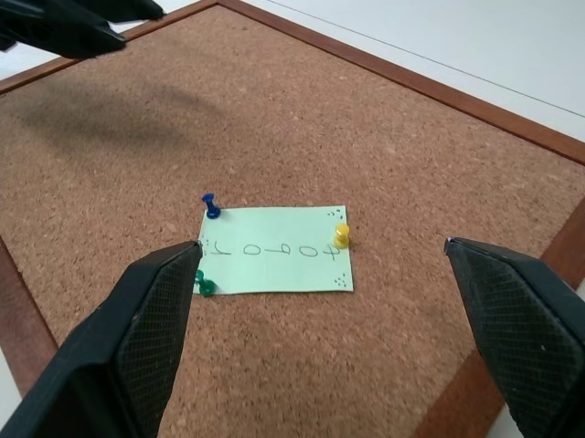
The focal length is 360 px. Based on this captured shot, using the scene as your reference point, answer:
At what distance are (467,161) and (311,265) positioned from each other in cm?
11.7

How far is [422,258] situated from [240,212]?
0.095 meters

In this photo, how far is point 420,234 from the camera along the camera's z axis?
180 millimetres

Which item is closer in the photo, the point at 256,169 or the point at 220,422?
the point at 220,422

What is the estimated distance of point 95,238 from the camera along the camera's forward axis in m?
0.188

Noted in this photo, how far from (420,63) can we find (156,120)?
0.210m

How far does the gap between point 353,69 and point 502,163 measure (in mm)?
131

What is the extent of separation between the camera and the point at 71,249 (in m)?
0.185

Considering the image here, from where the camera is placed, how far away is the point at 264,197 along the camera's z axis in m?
0.200

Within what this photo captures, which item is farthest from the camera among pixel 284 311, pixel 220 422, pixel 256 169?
pixel 256 169

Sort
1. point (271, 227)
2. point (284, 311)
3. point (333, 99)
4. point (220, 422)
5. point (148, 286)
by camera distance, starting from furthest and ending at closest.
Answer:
1. point (333, 99)
2. point (271, 227)
3. point (284, 311)
4. point (220, 422)
5. point (148, 286)

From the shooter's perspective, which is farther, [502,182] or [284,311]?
[502,182]

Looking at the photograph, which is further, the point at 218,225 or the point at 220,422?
the point at 218,225

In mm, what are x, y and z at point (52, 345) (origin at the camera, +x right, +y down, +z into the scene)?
(-102, 55, 154)

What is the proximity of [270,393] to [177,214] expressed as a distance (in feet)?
0.343

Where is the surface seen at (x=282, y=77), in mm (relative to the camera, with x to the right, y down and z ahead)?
(-3, -109, 275)

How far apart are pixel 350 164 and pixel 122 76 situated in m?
0.205

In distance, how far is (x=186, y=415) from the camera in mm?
135

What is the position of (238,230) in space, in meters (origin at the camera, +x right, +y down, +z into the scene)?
(-0.025, 0.006, 0.186)

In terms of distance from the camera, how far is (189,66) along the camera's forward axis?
29.2 cm

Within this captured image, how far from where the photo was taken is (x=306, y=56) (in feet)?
0.959

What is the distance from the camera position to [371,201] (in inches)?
7.66

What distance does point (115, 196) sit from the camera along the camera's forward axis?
0.676 feet
